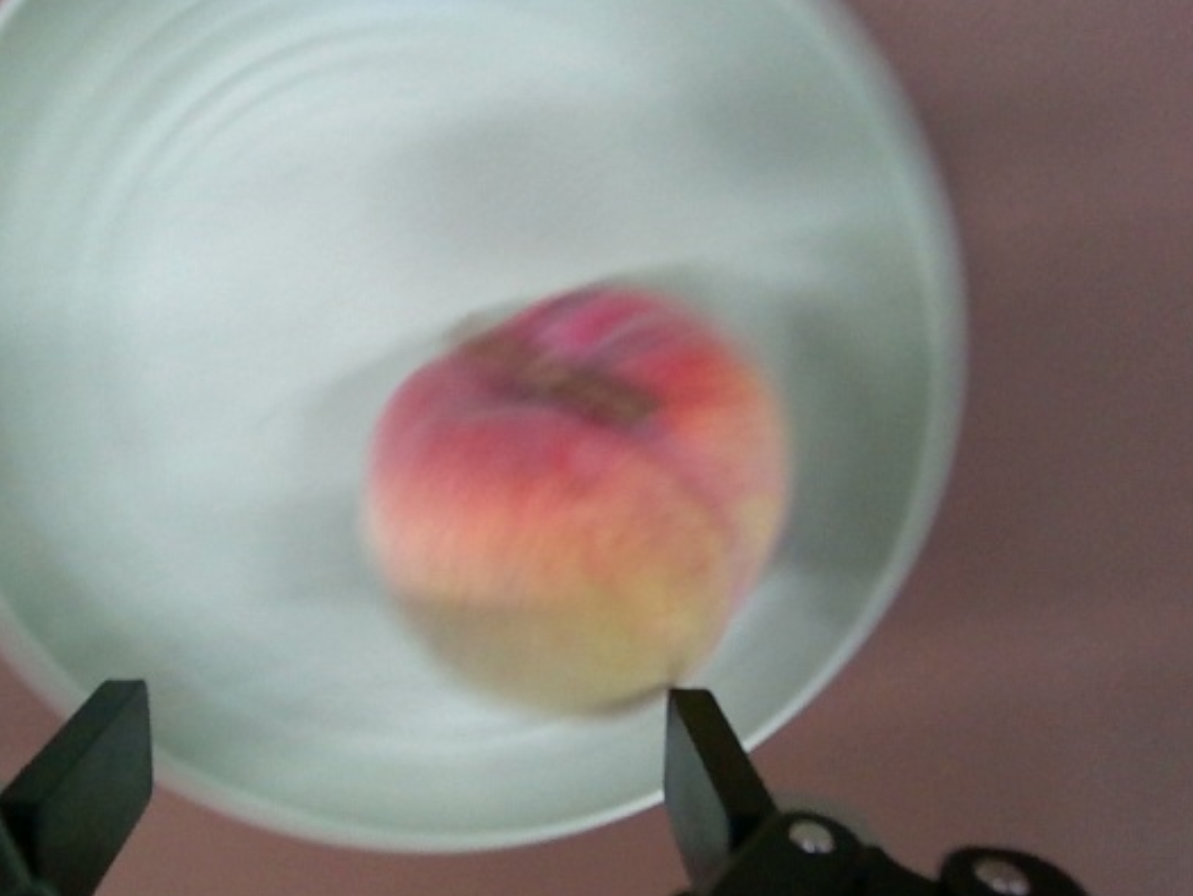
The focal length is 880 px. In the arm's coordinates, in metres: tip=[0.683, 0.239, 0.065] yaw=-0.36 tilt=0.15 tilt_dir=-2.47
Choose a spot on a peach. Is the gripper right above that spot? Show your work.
Peach: pixel (581, 495)
Going straight down, the gripper lands at: (425, 659)
Offset right in the image ≈ 0.030 m
Offset up in the image ≈ 0.036 m
Image right, in the arm's axes = (cos(yaw), sin(yaw)) = (cos(-0.36), sin(-0.36)) = (0.936, -0.352)
Image up, in the arm's axes = (-sin(yaw), cos(yaw)) = (0.352, 0.936)
Move = offset right × image right + offset up × image up = 0.030 × (0.936, -0.352) + 0.036 × (0.352, 0.936) = (0.041, 0.023) m
New position = tip + move = (0.683, 0.239) + (0.041, 0.023) = (0.724, 0.262) m
Length of the move = √(0.041² + 0.023²) = 0.047 m
Lined up (within 0.02 m)? 0.047 ≥ 0.02, so no
